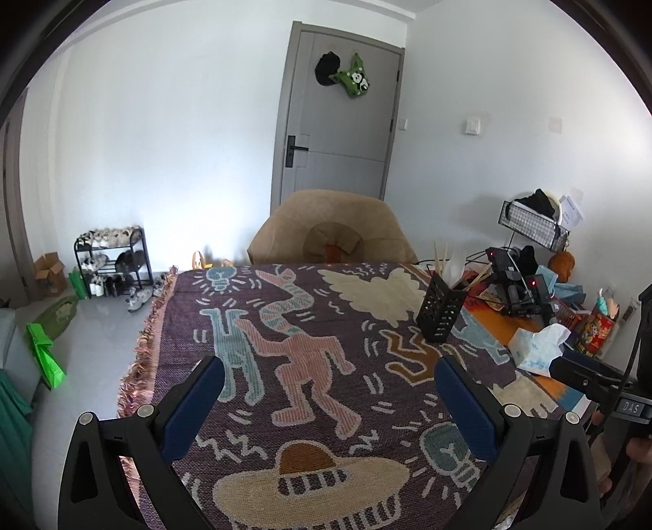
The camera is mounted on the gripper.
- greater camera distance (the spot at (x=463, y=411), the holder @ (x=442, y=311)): holder @ (x=442, y=311)
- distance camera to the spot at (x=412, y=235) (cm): 159.2
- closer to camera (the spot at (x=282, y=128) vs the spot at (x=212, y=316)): spot at (x=212, y=316)
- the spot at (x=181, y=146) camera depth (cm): 131.3
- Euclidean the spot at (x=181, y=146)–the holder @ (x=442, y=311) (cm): 180.3
